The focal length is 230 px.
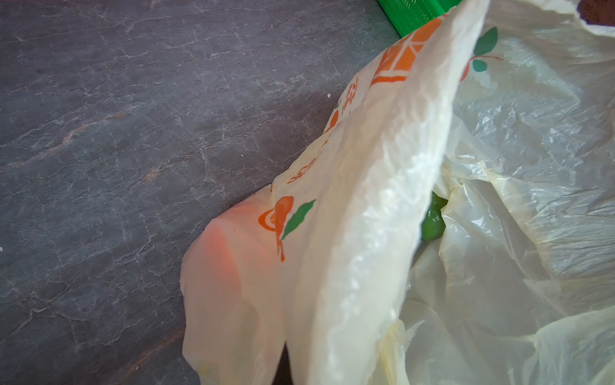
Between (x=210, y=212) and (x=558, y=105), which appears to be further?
(x=210, y=212)

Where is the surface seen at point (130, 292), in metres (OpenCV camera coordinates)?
(-0.176, 0.092, 0.224)

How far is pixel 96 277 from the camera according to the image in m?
0.225

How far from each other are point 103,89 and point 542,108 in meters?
0.477

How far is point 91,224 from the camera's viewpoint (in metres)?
0.243

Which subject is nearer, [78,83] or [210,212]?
[210,212]

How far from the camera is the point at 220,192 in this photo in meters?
0.277

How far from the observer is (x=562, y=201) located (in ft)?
0.584

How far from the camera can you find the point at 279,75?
0.368 meters

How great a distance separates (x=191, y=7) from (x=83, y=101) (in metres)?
0.240

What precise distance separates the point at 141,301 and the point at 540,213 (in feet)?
1.196

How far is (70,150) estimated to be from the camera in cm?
27.1

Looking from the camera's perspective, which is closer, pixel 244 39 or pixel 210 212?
pixel 210 212

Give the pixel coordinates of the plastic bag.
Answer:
(353, 206)

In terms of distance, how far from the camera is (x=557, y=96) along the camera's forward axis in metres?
0.147

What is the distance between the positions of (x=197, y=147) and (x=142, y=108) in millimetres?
98

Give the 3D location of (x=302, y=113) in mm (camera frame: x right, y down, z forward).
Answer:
(-8, -113, 344)

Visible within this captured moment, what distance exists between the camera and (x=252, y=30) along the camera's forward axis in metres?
0.401
